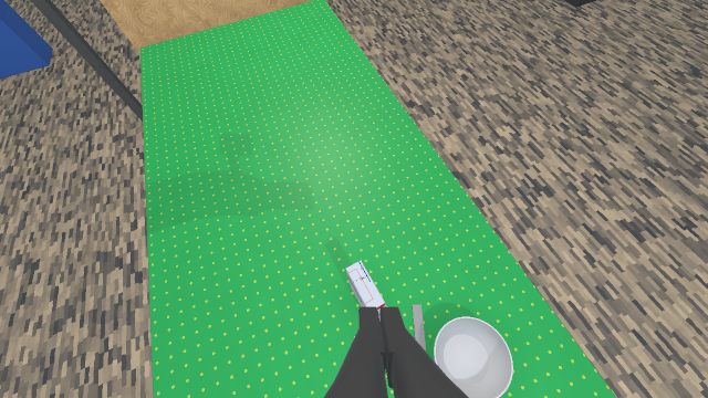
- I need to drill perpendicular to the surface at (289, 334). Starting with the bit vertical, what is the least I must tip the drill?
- 0°
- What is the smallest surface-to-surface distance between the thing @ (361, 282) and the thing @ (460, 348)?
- 2.6 in
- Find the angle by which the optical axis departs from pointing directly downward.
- 31°
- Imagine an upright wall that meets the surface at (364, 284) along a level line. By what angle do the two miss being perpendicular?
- 0°
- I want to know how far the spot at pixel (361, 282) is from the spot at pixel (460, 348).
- 6.4 in
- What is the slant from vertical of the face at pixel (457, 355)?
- 90°
